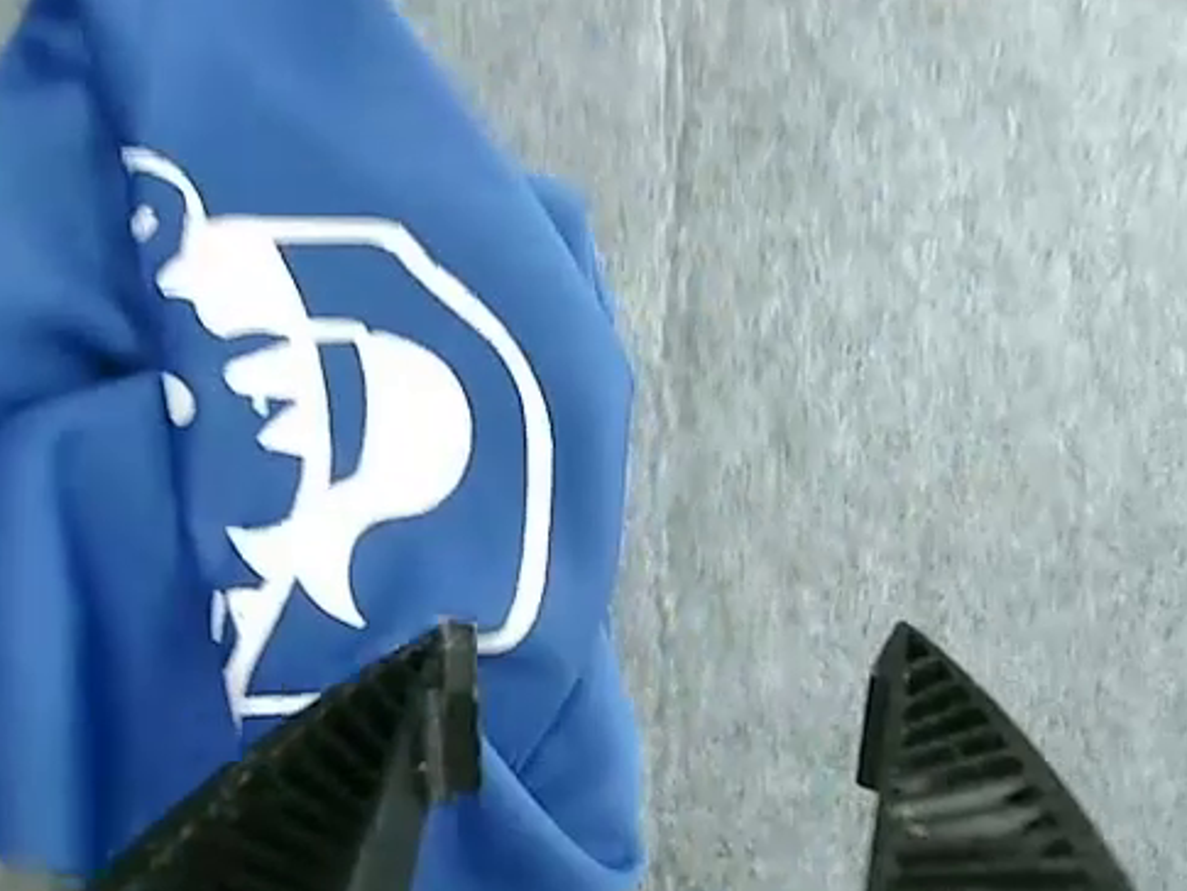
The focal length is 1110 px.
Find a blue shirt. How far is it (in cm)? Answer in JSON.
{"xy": [238, 383], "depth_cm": 22.4}
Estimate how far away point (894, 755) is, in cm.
10.6
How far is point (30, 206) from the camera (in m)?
0.238
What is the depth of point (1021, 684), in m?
0.332
